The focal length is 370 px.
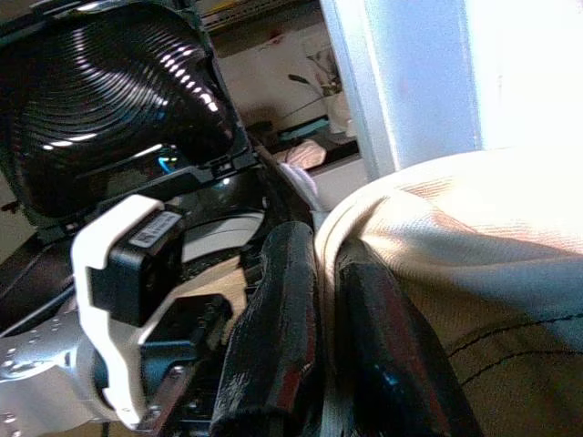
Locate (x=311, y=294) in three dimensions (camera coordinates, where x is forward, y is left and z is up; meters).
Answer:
(0.067, -0.004, -0.015)

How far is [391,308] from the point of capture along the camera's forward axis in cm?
6.4

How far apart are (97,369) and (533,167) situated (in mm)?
200

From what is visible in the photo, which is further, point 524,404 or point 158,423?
point 158,423

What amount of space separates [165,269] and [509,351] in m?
0.131

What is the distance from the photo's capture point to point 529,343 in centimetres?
8.4

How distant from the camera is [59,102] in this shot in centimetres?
60.1

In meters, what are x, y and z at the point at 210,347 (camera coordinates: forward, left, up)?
(0.168, 0.037, -0.061)

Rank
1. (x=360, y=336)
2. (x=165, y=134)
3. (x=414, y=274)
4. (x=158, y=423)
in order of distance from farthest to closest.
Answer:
1. (x=165, y=134)
2. (x=158, y=423)
3. (x=414, y=274)
4. (x=360, y=336)

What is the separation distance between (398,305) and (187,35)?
2.201 feet

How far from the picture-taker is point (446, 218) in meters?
0.090

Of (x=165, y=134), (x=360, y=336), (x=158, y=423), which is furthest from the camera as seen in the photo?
(x=165, y=134)

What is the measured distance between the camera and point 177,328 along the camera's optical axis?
0.167m

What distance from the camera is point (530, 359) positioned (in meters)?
0.085

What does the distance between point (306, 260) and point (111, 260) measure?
0.098 meters

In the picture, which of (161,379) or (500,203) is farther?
(161,379)

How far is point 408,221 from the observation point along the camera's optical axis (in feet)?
0.292

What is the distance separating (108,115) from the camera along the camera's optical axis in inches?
24.33

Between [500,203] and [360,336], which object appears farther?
[500,203]

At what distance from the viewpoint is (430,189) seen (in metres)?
0.093

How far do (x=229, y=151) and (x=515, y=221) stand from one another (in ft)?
1.968

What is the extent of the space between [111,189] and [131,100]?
6.30 inches

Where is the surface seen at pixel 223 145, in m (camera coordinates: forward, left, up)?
(0.655, 0.120, 0.123)
